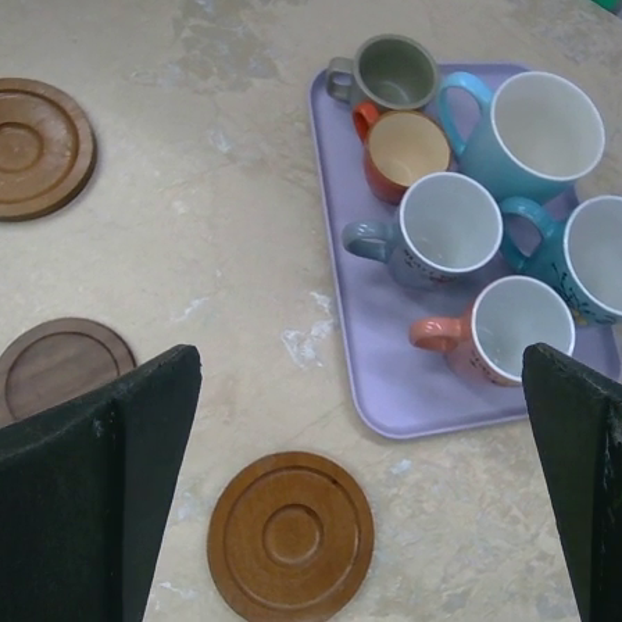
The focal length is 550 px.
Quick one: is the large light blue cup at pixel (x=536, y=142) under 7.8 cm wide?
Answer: nope
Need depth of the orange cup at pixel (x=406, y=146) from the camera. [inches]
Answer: 15.7
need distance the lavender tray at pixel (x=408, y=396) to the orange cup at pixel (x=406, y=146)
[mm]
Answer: 183
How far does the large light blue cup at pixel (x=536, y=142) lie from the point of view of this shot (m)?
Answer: 0.407
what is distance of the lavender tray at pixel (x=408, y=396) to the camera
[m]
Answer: 0.402
